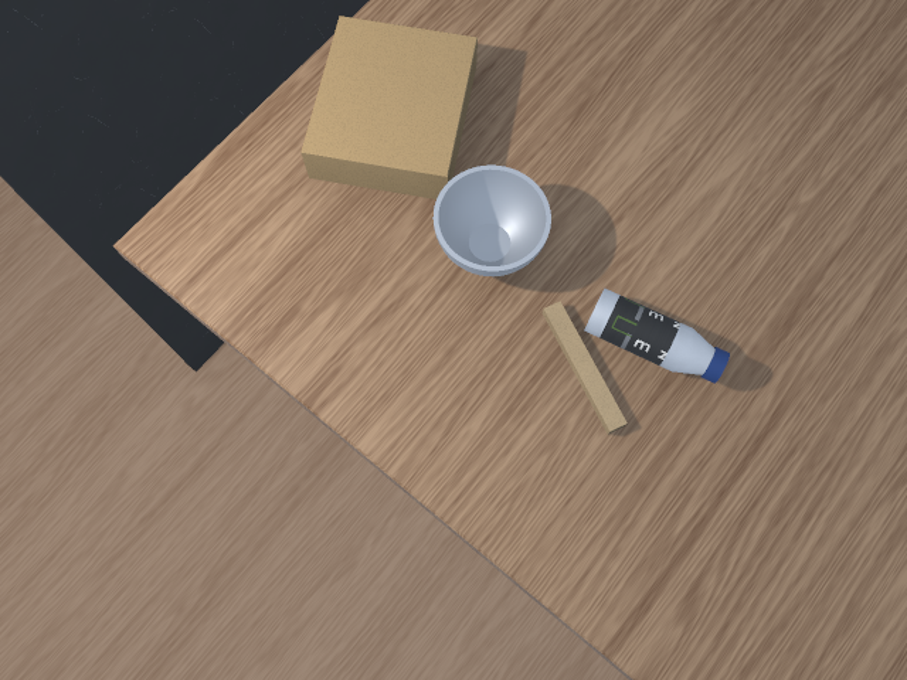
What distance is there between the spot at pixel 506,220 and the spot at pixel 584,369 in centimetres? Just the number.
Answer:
16.3
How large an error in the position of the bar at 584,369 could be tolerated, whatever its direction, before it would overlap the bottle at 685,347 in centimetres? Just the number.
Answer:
0.6
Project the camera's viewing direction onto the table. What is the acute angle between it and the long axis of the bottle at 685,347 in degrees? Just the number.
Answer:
64
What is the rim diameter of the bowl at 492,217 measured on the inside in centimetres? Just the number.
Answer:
9.6
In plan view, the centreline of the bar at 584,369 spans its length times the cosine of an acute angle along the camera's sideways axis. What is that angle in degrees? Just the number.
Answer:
65
